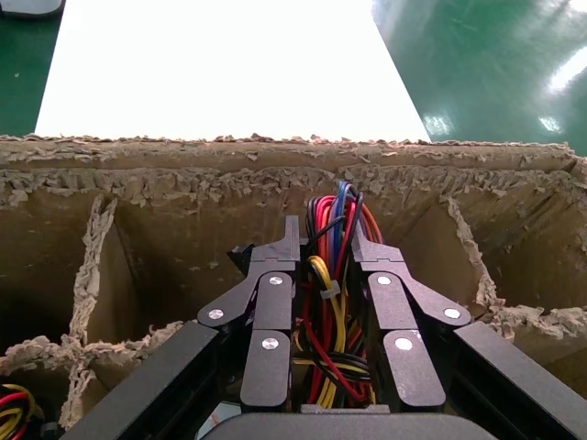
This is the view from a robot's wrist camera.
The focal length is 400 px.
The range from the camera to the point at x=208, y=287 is 28.3 centimetres.
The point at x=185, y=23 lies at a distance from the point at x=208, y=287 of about 61.3 centimetres.
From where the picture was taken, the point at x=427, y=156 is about 21.7 centimetres away.
